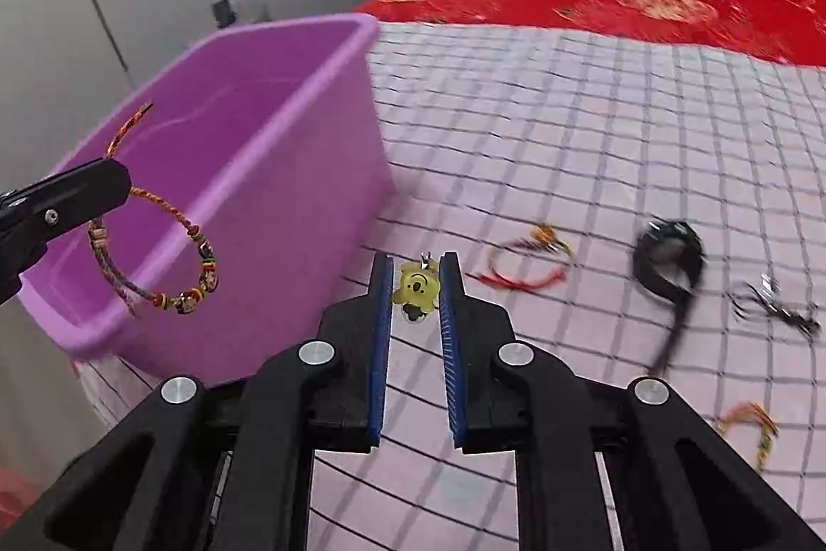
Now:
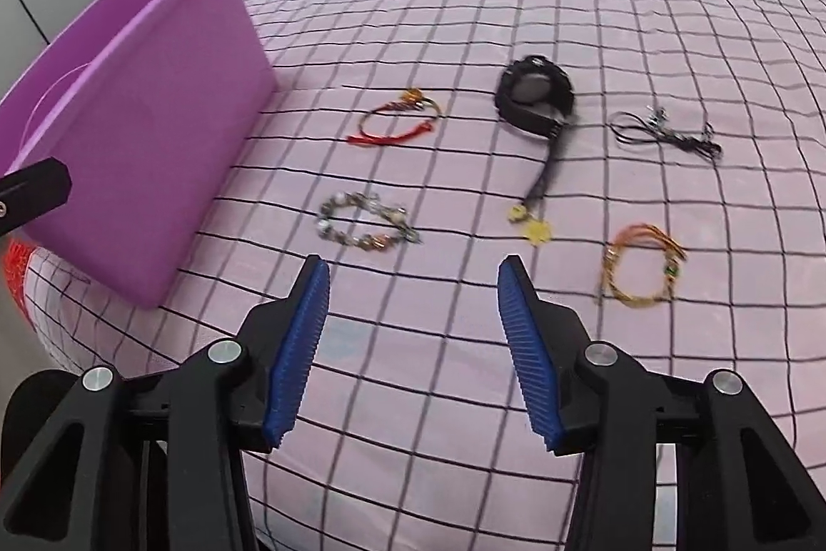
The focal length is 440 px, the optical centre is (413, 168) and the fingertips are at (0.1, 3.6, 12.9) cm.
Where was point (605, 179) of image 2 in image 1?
[722, 353]
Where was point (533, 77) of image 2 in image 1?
[673, 242]
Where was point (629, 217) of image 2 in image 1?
[738, 394]
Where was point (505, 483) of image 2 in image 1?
out of view
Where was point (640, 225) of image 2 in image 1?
[747, 403]
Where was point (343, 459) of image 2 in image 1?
out of view
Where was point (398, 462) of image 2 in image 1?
out of view
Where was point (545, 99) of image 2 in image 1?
[674, 259]
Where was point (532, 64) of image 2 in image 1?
[675, 230]
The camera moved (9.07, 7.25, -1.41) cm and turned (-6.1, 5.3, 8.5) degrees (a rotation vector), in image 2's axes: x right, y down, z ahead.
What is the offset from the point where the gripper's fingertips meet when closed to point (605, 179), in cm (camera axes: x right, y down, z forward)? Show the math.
Match in image 1: (722, 353)
Lens distortion: too large to triangulate
Depth ≈ 30.8 cm
Right of the camera ≈ 14.4 cm
Down from the camera ≈ 0.8 cm
From the fingertips = (right, down, depth) − fingertips = (14.4, 0.8, 30.8) − (0.1, 3.6, 12.9) = (14.3, -2.8, 17.9) cm
Would the fingertips close on that exact spot? no
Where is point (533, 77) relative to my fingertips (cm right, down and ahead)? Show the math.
Match in image 1: (673, 242)
Lens distortion: too large to triangulate
Depth ≈ 35.1 cm
Right of the camera ≈ 10.0 cm
Down from the camera ≈ -7.6 cm
From the fingertips = (right, down, depth) − fingertips = (10.0, -7.6, 35.1) − (0.1, 3.6, 12.9) = (9.9, -11.2, 22.2) cm
Would the fingertips close on that exact spot? no
